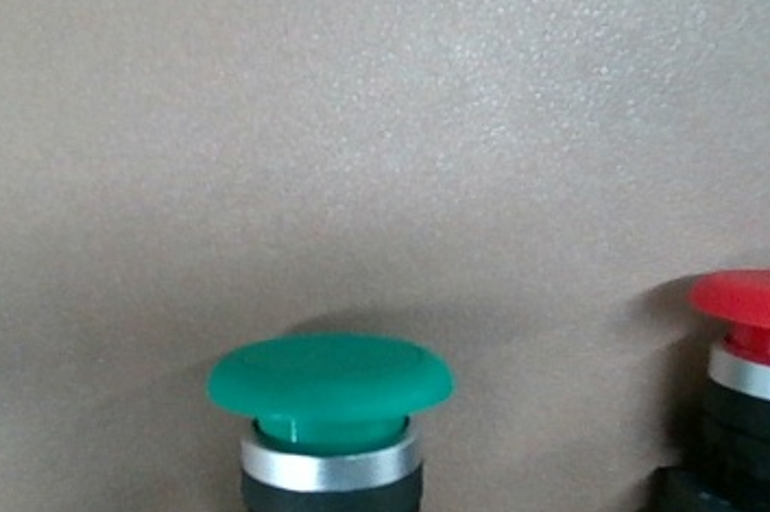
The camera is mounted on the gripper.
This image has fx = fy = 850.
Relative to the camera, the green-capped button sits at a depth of 0.121 m.
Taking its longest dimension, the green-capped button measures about 0.036 m.
